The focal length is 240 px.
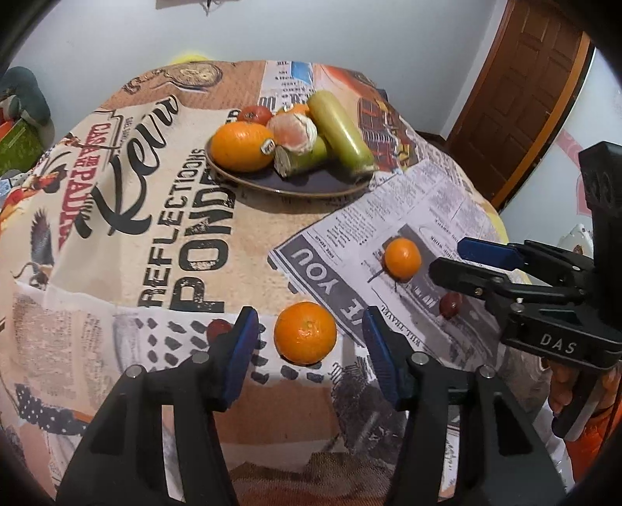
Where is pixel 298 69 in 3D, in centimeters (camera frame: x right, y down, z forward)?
(-3.0, -41.9, 43.8)

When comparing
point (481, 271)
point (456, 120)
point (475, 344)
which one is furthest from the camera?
point (456, 120)

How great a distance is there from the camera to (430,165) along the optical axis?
13.09 inches

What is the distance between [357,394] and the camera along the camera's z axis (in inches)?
5.00

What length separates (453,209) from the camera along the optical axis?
0.917 ft

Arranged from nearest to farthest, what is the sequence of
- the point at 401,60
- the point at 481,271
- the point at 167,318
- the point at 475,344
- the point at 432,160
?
the point at 481,271, the point at 167,318, the point at 475,344, the point at 432,160, the point at 401,60

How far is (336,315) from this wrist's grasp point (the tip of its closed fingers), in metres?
0.04

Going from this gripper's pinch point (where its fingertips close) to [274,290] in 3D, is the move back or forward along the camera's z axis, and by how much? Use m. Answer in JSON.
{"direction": "forward", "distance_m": 0.035}

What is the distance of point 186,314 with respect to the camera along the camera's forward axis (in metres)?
0.14

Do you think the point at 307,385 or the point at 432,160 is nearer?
the point at 307,385

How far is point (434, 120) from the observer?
1702 millimetres

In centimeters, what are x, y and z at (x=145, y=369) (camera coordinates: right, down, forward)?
(-6.0, 4.3, 6.3)

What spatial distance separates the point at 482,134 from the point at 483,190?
48.1 centimetres

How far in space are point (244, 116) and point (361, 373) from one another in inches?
11.24

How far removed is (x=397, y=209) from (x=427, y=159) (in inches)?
6.67

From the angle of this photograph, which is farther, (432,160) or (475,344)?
(432,160)

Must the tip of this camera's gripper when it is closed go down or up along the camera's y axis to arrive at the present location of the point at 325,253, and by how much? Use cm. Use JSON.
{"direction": "up", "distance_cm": 3.3}

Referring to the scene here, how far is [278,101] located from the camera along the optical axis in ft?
1.21

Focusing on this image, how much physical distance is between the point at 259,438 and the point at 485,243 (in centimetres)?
20.0

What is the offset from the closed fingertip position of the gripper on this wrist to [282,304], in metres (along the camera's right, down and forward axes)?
(-0.020, 0.002, 0.030)

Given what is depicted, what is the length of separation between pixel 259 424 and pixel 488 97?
90.03 inches

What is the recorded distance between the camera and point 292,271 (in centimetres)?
17.9

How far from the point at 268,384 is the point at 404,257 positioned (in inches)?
5.42

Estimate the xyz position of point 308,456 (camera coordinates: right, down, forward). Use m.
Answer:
(-0.001, 0.107, 0.090)

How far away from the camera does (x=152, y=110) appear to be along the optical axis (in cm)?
24.4

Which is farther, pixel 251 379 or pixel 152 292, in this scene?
pixel 152 292

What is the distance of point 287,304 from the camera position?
0.16 meters
